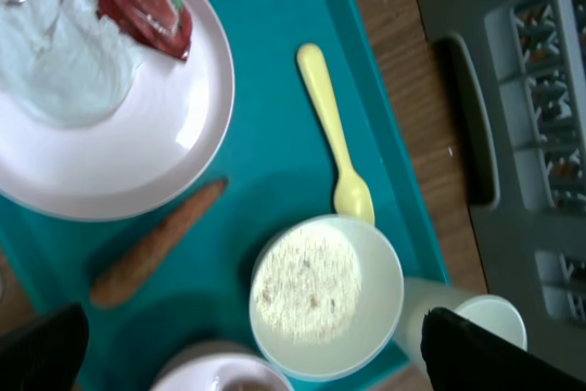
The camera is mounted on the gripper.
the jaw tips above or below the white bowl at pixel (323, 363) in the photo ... above
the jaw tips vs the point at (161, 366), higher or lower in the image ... higher
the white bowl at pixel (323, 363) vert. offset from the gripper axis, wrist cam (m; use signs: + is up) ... -0.16
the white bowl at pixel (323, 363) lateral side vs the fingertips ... right
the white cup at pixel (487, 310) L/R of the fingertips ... right
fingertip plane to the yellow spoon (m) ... 0.19
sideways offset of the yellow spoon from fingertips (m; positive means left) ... -0.08
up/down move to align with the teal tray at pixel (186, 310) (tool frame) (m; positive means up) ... -0.13
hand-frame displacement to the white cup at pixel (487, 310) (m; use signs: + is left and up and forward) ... [-0.16, -0.11, 0.11]
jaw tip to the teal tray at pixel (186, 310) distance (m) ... 0.20
